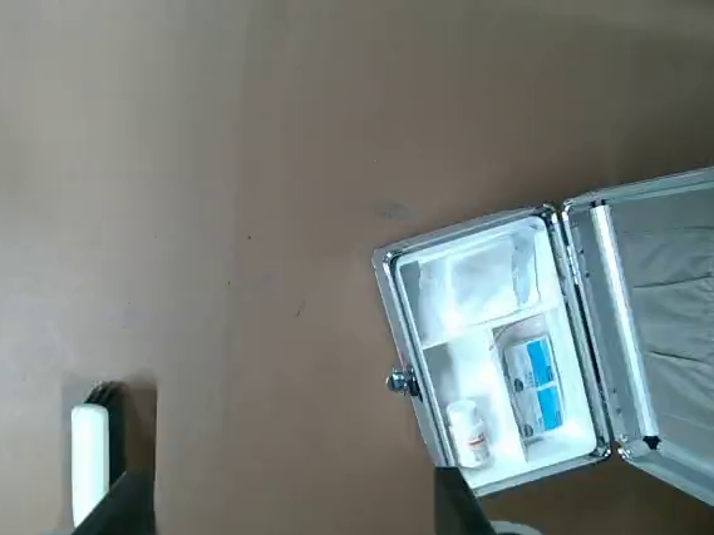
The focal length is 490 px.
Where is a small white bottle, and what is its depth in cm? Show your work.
Location: (468, 431)
Endpoints: (461, 401), (477, 466)
Span in the image = sqrt((477 - 461)**2 + (466 - 401)**2) = 67 px
Actual span ~ 6.3 cm
Depth = focal length * actual span / span in the image = 490 * 6.3 / 67 = 46.1 cm
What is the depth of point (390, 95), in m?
0.53
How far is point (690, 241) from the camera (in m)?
0.34
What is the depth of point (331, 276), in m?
0.55
